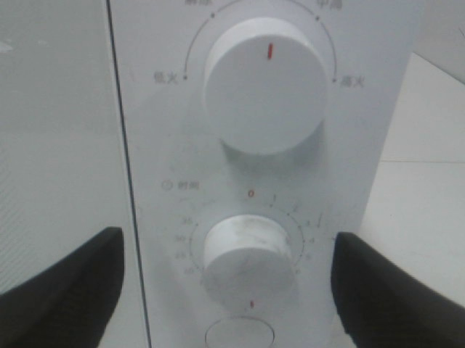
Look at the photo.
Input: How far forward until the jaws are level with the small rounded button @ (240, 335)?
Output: 0.04 m
